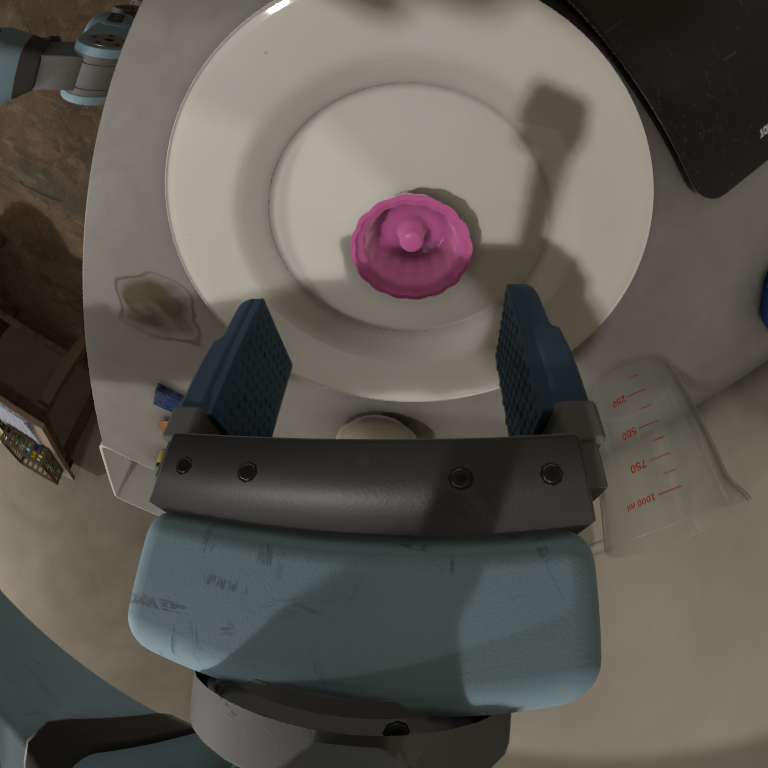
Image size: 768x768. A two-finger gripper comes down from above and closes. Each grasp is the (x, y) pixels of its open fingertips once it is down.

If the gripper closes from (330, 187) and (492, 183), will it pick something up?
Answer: No

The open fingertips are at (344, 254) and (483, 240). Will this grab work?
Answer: Yes

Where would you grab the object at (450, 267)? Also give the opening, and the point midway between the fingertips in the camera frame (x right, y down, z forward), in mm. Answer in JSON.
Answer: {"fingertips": [[336, 233], [485, 235]], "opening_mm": 80, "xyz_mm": [14, -80, 172]}

